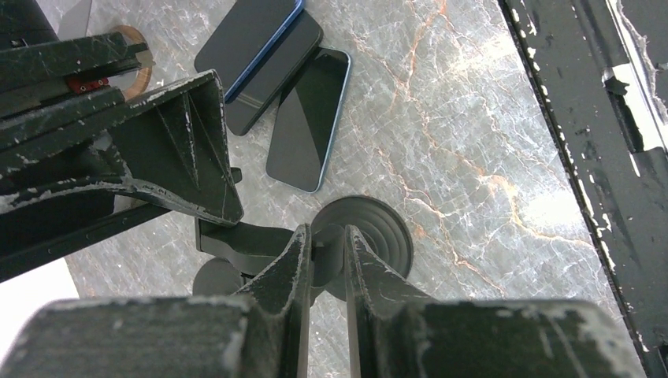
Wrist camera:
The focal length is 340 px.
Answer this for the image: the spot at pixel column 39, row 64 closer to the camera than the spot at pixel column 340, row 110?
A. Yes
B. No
A
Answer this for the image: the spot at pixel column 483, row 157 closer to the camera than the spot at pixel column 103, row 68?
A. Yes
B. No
B
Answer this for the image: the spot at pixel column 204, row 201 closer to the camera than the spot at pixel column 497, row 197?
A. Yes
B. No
A
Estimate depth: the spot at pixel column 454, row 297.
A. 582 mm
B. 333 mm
B
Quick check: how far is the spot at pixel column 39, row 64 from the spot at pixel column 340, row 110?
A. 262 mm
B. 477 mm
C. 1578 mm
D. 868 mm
A
